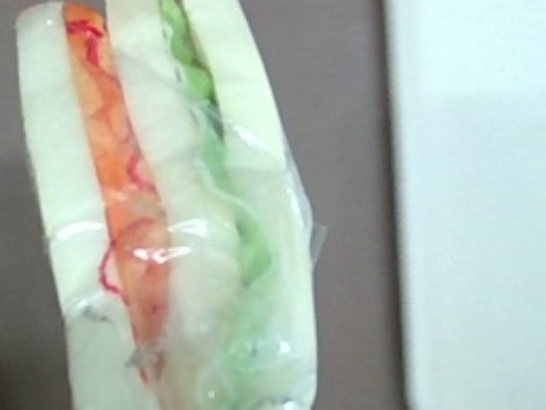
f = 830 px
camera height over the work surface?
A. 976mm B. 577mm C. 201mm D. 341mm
D. 341mm
